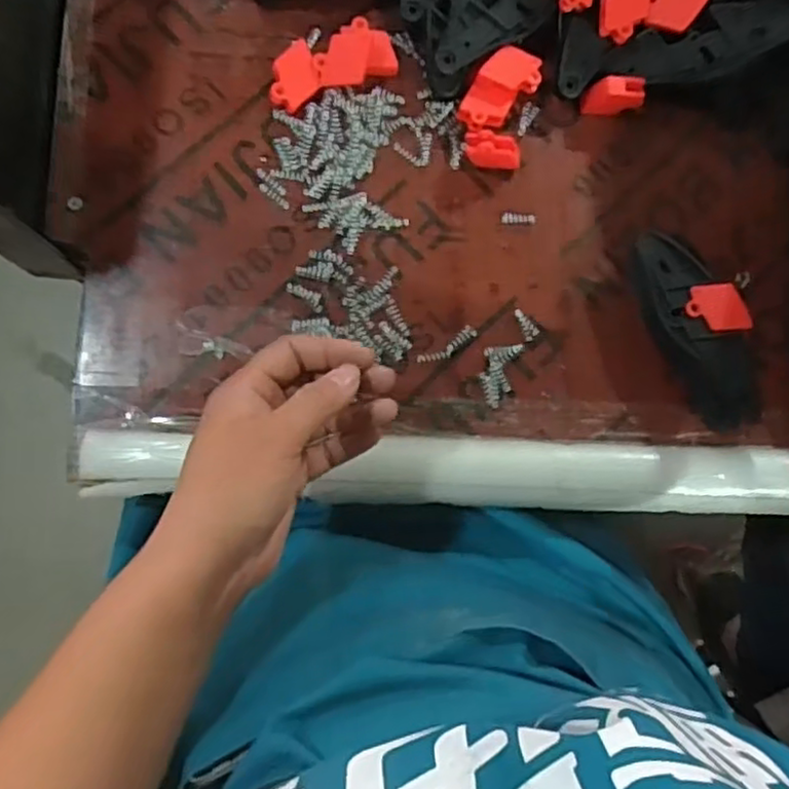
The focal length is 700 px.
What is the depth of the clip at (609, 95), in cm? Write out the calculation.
Edges: (583, 97), (645, 97)
Real span ≈ 4.2 cm
Span in pixels = 645 − 583 = 62 px
Distance = focal length × real span ÷ span in pixels = 700 × 4.2 ÷ 62 = 47.4 cm
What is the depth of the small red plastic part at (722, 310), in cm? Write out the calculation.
Edges: (684, 309), (748, 309)
Real span ≈ 4.1 cm
Span in pixels = 748 − 684 = 64 px
Distance = focal length × real span ÷ span in pixels = 700 × 4.1 ÷ 64 = 44.8 cm
